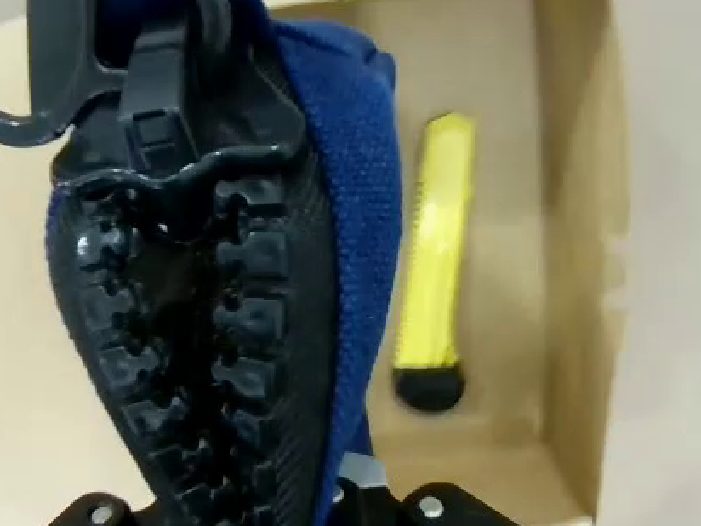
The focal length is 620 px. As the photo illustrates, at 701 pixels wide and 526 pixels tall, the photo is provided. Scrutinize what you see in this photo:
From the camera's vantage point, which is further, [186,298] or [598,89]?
[598,89]

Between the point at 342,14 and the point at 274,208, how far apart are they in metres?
0.232

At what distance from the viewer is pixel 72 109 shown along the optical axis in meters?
0.071

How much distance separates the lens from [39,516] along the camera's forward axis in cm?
24.1

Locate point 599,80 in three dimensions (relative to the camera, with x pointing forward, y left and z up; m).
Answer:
(0.218, -0.097, 0.069)

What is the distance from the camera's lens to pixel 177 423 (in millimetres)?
71

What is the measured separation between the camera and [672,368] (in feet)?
1.063

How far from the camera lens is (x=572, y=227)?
0.882ft

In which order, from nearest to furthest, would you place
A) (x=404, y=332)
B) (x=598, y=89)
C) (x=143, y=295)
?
(x=143, y=295) → (x=598, y=89) → (x=404, y=332)

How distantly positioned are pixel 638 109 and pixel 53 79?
0.956 feet

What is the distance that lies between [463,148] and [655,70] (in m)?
0.115

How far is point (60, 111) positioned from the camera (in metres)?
0.073

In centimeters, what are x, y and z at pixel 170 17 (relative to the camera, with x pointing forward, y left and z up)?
(7.0, 2.2, 3.0)

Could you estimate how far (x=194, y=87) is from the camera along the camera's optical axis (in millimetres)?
68

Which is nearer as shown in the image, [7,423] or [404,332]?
[7,423]

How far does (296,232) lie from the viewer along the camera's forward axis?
6.9cm

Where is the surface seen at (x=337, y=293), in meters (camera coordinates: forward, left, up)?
(0.074, 0.001, -0.004)

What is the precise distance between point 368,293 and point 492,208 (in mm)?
232

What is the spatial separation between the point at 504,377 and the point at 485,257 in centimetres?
6.7

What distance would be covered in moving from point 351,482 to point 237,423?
0.146 feet

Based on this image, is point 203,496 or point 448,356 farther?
point 448,356

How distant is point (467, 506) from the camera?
103 millimetres

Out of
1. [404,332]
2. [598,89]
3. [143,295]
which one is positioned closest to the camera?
[143,295]
